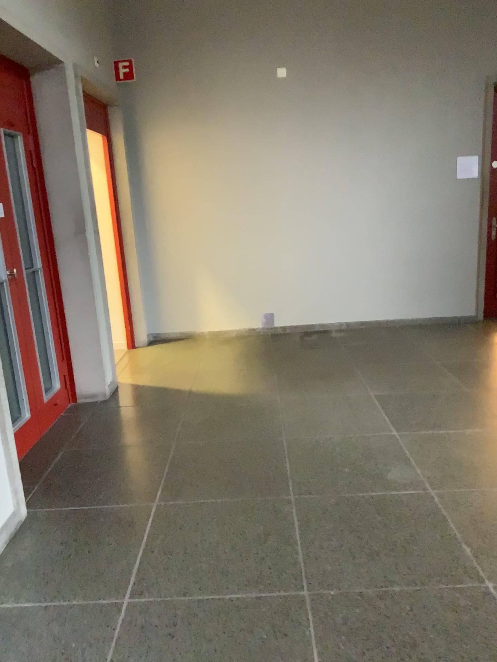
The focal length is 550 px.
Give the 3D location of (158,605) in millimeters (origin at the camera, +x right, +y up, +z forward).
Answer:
(-334, -1050, 2041)

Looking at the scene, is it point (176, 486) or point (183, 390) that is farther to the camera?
point (183, 390)

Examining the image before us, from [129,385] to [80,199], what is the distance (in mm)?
1498

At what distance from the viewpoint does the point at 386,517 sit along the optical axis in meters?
2.50

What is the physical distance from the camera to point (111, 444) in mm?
3404

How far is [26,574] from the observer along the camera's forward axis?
2.25m

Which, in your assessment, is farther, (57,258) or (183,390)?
(183,390)

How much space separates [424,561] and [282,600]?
61cm

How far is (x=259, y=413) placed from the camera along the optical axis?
3766 millimetres

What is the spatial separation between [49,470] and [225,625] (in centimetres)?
160

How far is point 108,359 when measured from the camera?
14.1 ft

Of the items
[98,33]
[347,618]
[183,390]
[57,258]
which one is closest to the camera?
[347,618]

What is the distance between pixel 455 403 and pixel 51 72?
3507 millimetres

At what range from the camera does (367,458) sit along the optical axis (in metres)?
3.06

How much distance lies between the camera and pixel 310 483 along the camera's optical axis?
9.27ft

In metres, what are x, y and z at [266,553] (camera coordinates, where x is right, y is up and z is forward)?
(0.08, -0.97, 2.30)

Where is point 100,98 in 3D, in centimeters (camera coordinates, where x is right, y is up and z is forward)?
(-130, 201, 488)

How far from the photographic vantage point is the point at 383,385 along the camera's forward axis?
4.15 meters

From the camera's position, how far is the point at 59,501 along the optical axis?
2779mm

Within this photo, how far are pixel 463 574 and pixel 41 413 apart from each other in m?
2.68

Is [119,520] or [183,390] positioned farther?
[183,390]

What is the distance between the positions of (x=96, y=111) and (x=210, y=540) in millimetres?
3908

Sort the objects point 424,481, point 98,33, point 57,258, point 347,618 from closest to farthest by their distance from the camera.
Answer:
point 347,618
point 424,481
point 57,258
point 98,33
